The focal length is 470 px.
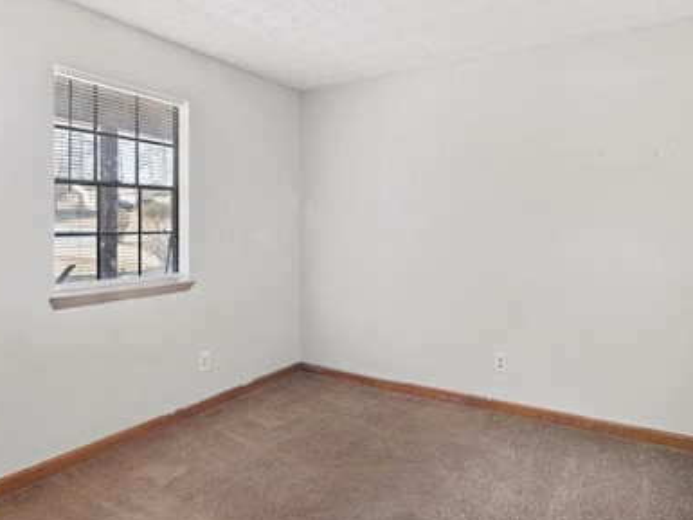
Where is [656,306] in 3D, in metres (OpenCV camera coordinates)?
(1.86, 0.28, 2.72)

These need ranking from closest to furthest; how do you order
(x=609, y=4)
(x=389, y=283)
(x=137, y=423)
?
(x=609, y=4) → (x=137, y=423) → (x=389, y=283)

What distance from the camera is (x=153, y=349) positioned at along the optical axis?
3.13m

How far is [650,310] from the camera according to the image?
8.96ft

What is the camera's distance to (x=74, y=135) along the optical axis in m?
2.74

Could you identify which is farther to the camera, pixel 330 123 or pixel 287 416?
pixel 330 123

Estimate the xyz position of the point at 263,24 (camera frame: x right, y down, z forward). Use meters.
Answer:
(-0.48, -1.41, 2.77)

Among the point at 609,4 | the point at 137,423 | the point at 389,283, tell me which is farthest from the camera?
the point at 389,283

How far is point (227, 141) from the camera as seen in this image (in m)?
3.53

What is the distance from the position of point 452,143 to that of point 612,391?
6.47 ft

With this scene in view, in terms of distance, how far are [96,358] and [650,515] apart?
9.64 ft

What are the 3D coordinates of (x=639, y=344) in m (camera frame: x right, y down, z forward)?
(1.79, 0.51, 2.77)

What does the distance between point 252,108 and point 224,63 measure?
15.5 inches

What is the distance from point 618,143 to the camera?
9.13 feet

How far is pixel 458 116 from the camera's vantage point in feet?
11.1

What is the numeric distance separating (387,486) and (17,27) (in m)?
2.94

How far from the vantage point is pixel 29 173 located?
2488mm

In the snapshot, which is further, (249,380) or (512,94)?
(249,380)

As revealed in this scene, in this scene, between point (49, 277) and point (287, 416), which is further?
point (287, 416)

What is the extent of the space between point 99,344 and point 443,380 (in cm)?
230

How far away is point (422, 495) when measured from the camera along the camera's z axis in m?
2.34

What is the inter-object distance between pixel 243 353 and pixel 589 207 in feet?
8.86

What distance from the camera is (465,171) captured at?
11.0 ft
